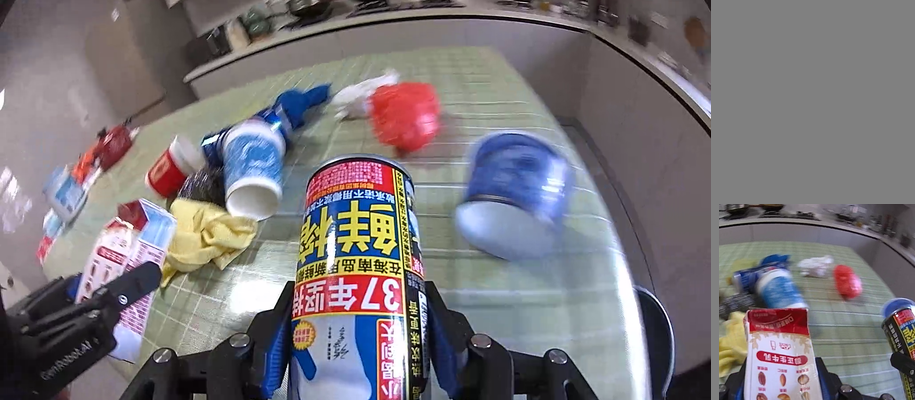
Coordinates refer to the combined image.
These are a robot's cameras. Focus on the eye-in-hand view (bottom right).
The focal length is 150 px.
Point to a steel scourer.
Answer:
(732, 306)

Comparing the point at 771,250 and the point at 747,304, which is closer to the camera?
the point at 747,304

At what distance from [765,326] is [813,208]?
2176 millimetres

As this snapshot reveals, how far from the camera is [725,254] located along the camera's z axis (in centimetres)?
43.1

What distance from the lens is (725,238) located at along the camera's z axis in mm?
1330

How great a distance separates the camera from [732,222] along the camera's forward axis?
1.262 meters

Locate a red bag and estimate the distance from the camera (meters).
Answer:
(849, 280), 0.315 meters

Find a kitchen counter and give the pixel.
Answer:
(762, 219)

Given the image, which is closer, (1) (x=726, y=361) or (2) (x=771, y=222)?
(1) (x=726, y=361)

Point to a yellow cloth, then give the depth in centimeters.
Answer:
[729,349], 16.5 centimeters

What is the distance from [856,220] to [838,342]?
219.7 cm

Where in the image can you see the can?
(909, 352)

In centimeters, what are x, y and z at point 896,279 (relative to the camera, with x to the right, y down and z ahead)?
(95.1, -28.8, 153.0)

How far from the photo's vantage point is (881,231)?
2.038 meters

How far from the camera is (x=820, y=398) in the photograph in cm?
7.5

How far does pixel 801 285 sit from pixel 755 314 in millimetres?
244

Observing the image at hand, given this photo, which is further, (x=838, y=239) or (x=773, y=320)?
(x=838, y=239)

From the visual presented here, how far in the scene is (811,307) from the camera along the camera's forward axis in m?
0.294

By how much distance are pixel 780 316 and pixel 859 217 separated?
2320 mm

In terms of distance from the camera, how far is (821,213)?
6.105ft

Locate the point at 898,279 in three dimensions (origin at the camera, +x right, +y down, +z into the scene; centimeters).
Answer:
(95.9, -29.2, 151.3)

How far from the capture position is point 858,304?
1.101 ft
